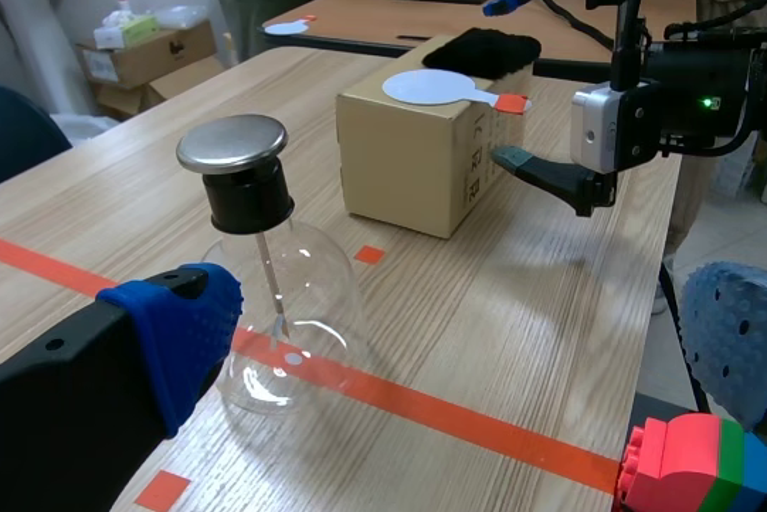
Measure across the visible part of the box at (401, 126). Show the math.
Actual size ≈ 13.2 cm
Edge pixels: (361, 81), (473, 206)
Apparent size = √((473 − 361)² + (206 − 81)²) = 168 px
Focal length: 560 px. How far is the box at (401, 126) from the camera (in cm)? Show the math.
Distance = focal length × actual size / apparent size = 560 × 13.2 / 168 = 44.0 cm
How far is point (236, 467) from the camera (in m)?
0.29
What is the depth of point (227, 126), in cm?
25.8
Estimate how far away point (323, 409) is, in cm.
31.9
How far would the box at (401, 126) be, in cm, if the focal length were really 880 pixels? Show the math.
Distance = focal length × actual size / apparent size = 880 × 13.2 / 168 = 69.1 cm
